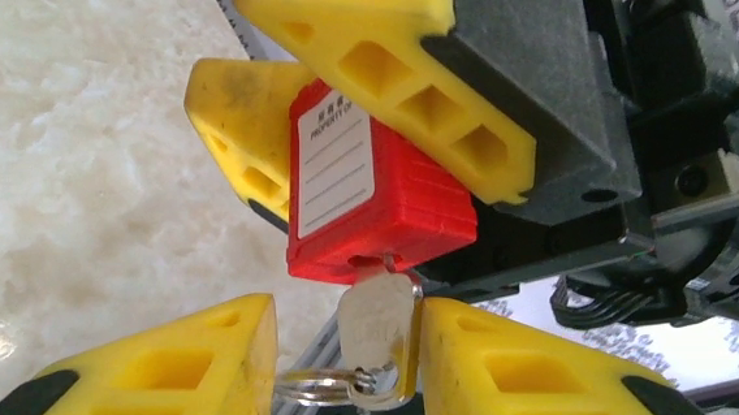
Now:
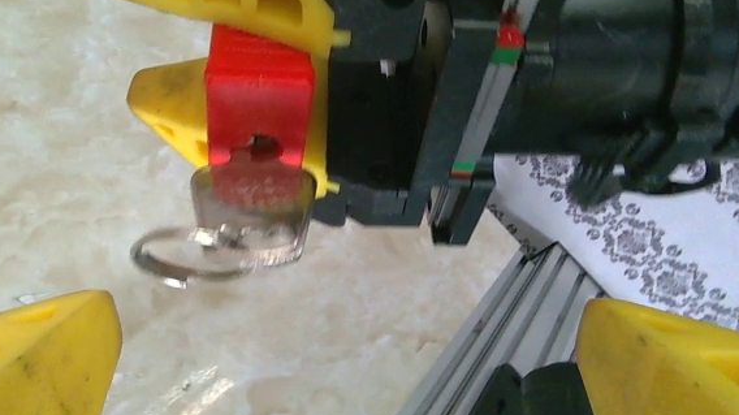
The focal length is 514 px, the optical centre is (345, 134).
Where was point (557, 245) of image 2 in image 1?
hidden
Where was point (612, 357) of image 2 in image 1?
on the gripper
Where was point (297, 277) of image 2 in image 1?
[167, 280]
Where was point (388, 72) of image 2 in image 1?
hidden
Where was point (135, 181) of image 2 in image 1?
[1, 150]
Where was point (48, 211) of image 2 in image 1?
out of view
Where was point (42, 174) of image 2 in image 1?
out of view
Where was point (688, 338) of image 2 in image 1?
on the gripper
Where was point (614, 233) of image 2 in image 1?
hidden
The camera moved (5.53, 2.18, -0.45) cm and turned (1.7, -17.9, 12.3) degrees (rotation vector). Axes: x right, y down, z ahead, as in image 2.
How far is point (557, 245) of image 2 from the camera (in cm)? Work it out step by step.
Match in image 1: hidden, so can't triangulate
Depth by eye ≈ 62.7 cm
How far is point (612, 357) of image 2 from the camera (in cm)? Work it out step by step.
Match in image 1: it moves with the camera, so can't triangulate
Depth by eye ≈ 8.3 cm
